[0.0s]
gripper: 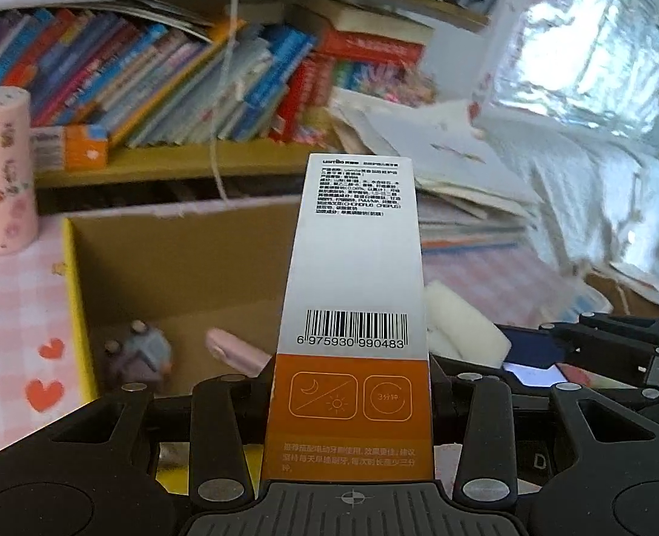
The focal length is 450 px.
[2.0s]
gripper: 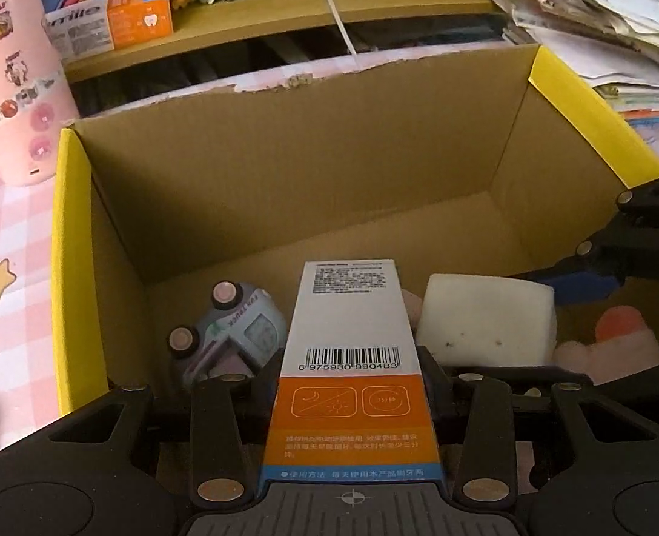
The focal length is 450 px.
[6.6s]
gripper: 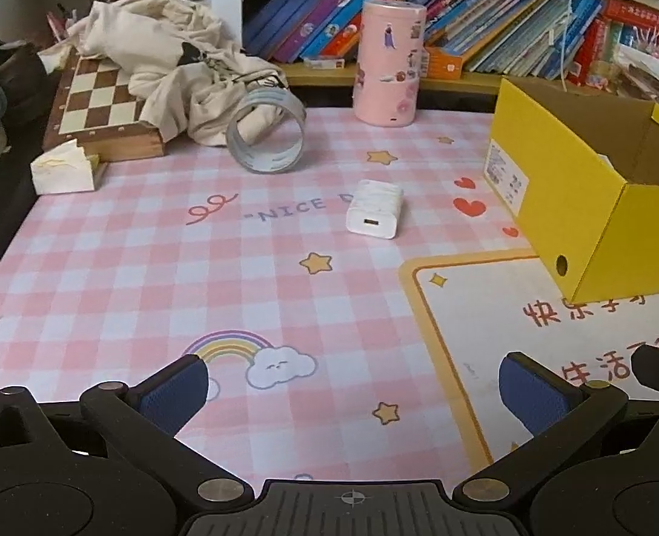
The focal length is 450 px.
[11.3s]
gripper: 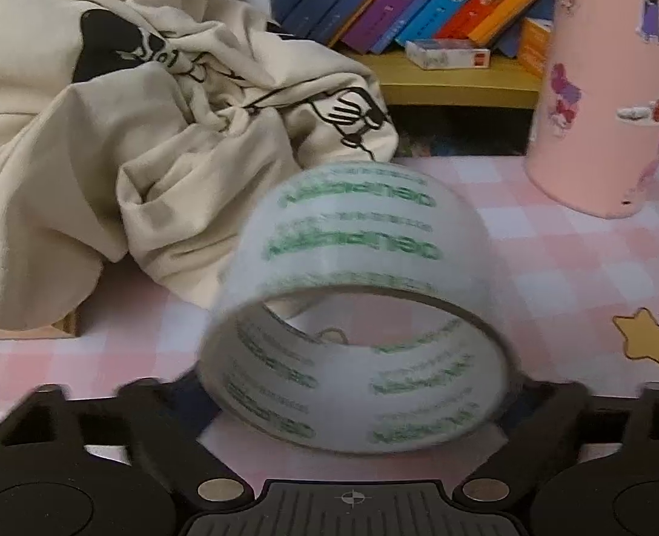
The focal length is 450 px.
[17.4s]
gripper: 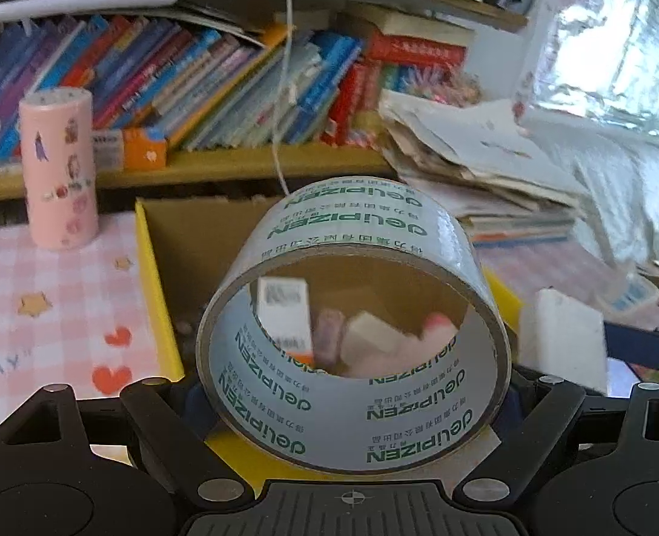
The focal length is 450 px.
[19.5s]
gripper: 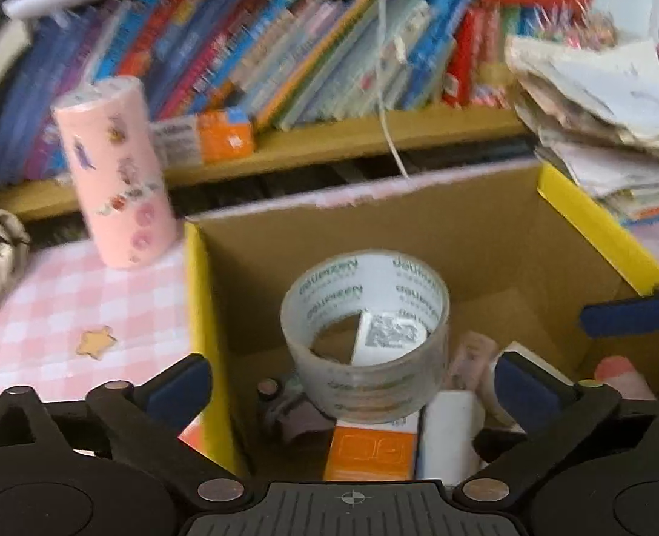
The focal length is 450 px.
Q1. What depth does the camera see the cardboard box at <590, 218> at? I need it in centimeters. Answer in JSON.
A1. {"answer_cm": 25.3}

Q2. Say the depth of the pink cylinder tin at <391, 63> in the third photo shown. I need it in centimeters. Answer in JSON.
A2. {"answer_cm": 53.2}

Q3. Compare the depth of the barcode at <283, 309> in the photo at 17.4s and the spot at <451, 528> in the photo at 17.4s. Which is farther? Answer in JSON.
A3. {"answer": "barcode at <283, 309> in the photo at 17.4s"}

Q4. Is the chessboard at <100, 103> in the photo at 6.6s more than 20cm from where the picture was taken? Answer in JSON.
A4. {"answer": true}

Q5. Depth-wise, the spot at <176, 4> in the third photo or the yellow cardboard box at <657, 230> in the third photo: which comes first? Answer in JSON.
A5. {"answer": "yellow cardboard box at <657, 230> in the third photo"}

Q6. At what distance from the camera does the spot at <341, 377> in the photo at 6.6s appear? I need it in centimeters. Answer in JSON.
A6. {"answer_cm": 28.9}

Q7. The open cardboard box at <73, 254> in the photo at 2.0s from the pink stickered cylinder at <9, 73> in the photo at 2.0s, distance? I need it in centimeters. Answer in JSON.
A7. {"answer_cm": 21.1}

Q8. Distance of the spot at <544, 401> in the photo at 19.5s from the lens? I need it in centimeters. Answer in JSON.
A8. {"answer_cm": 10.5}

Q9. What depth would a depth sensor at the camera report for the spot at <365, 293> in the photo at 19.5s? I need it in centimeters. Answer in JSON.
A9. {"answer_cm": 26.5}

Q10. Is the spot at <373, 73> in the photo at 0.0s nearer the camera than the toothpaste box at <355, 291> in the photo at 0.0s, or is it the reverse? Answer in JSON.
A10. {"answer": "toothpaste box at <355, 291> in the photo at 0.0s"}

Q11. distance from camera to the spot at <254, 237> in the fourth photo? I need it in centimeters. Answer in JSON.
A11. {"answer_cm": 10.9}

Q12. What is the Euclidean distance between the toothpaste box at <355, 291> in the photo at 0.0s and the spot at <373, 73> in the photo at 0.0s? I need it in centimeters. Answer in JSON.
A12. {"answer_cm": 69.9}

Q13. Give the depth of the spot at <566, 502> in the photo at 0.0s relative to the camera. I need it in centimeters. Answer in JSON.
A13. {"answer_cm": 5.3}

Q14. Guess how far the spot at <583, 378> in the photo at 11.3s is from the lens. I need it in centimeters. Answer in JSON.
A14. {"answer_cm": 15.9}

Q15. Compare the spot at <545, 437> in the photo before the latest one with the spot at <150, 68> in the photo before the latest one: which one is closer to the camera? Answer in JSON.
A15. {"answer": "spot at <545, 437> in the photo before the latest one"}

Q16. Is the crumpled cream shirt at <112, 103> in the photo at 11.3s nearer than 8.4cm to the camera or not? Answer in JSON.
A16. {"answer": false}

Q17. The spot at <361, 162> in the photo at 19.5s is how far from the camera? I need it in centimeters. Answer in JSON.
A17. {"answer_cm": 56.4}

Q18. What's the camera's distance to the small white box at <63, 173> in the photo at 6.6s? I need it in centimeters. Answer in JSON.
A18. {"answer_cm": 42.7}

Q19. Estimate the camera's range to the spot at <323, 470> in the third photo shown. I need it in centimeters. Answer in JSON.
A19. {"answer_cm": 23.9}

